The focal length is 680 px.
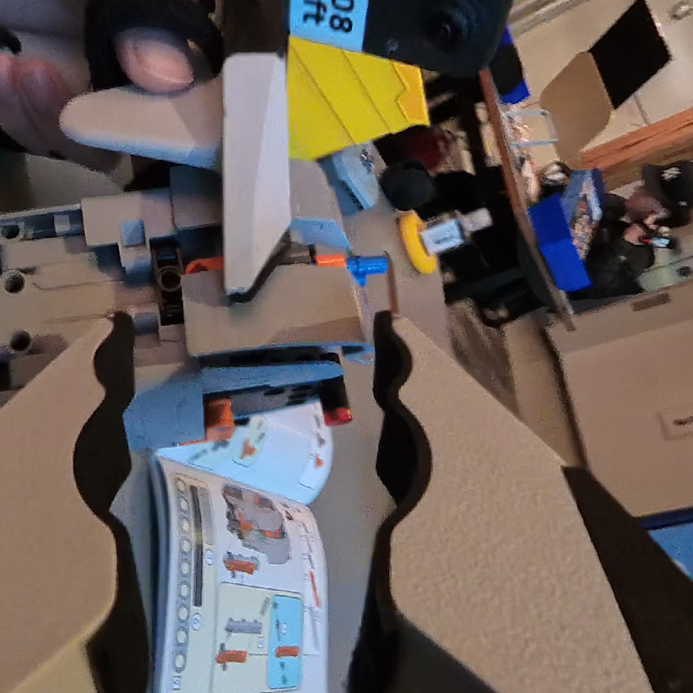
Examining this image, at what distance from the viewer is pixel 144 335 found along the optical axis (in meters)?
0.166

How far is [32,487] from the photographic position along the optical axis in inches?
3.28

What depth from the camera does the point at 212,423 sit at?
0.178m

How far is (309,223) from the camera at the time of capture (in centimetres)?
17.7

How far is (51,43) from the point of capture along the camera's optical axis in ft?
0.739

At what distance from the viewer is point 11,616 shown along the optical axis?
2.63 inches

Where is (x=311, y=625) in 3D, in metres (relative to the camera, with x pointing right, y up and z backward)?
(-0.021, -0.136, -0.325)

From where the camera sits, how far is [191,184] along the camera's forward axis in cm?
17.7

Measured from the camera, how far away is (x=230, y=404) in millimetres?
182

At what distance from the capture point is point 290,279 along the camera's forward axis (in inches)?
6.41
